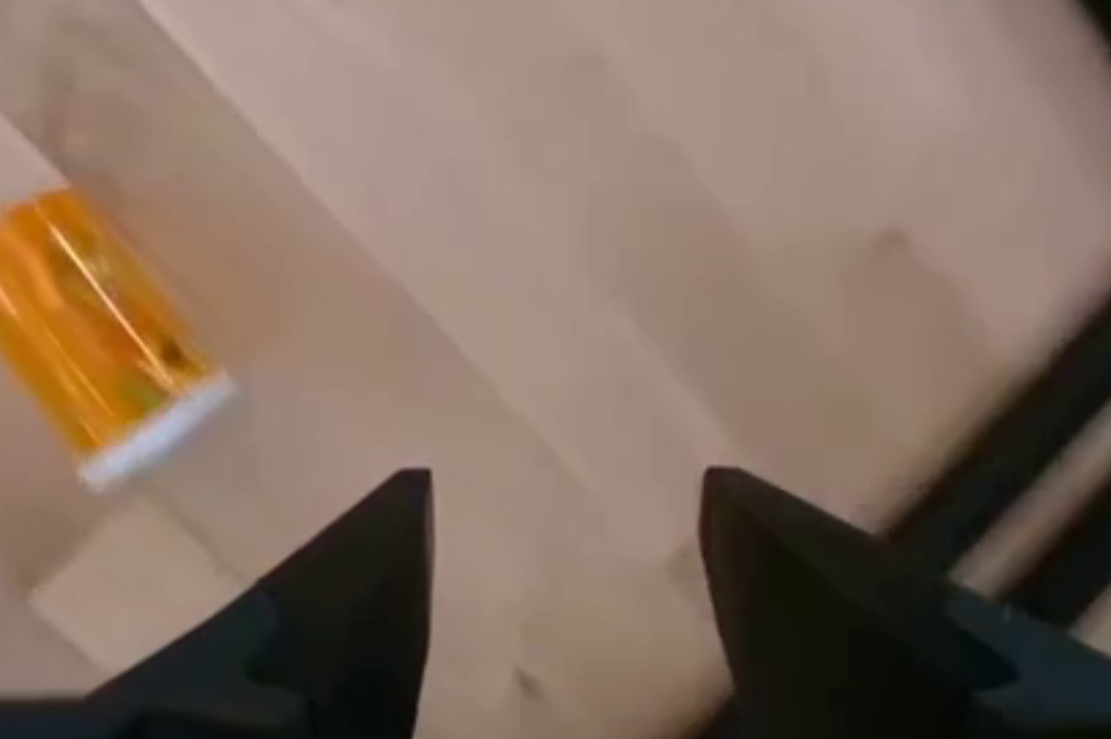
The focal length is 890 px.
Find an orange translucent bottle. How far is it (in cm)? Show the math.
Position in the image: (72, 310)
Edge pixels: (8, 209), (168, 447)
Size in pixels = sqrt((168 - 8)^2 + (447 - 209)^2) = 287 px
Actual size: about 7.4 cm
Distance = focal length * actual size / size in pixels = 890 * 7.4 / 287 = 22.9 cm
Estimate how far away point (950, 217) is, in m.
0.312
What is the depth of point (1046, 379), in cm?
33.0
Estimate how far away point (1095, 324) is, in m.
0.334
